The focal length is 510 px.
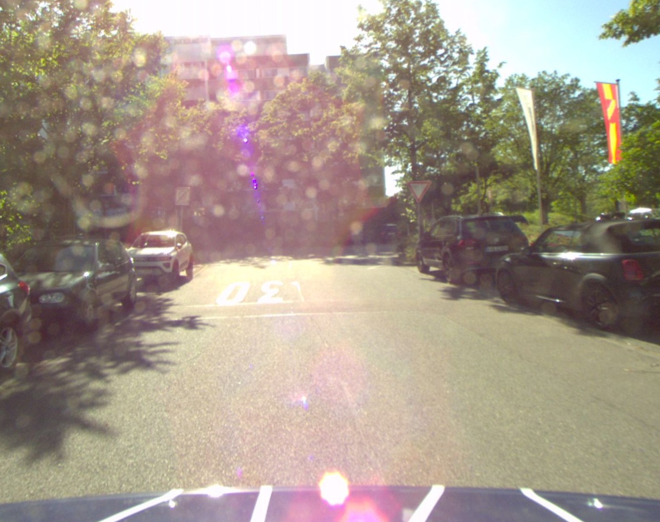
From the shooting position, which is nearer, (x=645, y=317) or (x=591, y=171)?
(x=645, y=317)

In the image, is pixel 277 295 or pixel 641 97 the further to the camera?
pixel 641 97

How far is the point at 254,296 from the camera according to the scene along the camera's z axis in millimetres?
12104

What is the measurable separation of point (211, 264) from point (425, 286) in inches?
432

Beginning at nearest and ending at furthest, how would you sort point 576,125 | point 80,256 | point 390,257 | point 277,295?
point 80,256 → point 277,295 → point 390,257 → point 576,125

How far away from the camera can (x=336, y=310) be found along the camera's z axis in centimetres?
987

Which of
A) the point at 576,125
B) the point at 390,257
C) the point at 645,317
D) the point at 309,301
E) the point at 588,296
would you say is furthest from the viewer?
the point at 576,125

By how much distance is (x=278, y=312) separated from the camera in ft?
31.9

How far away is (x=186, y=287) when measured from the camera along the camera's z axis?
47.1 ft

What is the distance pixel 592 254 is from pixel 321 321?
13.6 feet

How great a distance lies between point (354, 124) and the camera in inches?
702

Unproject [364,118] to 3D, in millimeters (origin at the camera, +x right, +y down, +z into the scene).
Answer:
(1028, -4857, 17298)

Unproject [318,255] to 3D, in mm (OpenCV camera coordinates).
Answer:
(-767, -268, 24858)

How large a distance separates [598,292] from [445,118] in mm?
11103

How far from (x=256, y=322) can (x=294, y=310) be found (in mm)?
1241

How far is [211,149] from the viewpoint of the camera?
39.4m

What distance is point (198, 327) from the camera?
8541 mm

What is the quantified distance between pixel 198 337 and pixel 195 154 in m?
28.6

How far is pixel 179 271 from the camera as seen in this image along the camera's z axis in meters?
14.6

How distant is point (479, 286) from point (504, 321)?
4.17m

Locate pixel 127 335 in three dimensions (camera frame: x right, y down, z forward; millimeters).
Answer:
(-3374, 1223, 8074)

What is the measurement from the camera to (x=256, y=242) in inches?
1791

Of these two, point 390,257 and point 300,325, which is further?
point 390,257
